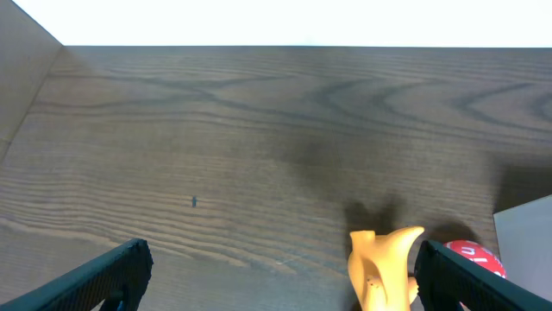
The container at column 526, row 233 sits 30 cm from the gripper's fingertips.
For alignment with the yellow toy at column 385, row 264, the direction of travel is right.
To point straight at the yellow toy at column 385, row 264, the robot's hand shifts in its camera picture down.
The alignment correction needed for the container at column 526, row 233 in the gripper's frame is 24 cm to the right and 11 cm down.
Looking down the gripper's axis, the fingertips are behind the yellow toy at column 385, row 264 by 13 cm.
